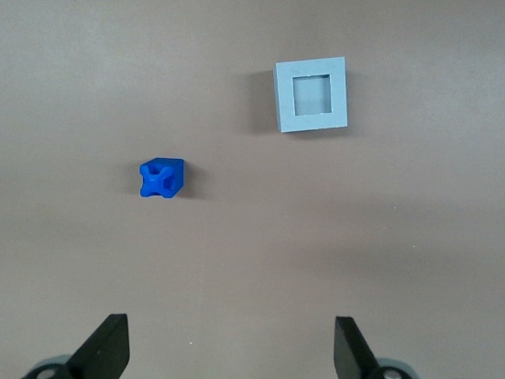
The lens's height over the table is 564 mm.
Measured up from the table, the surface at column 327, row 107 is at 68 mm.
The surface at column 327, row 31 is 0 mm above the table.
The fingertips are 424 mm off the table.
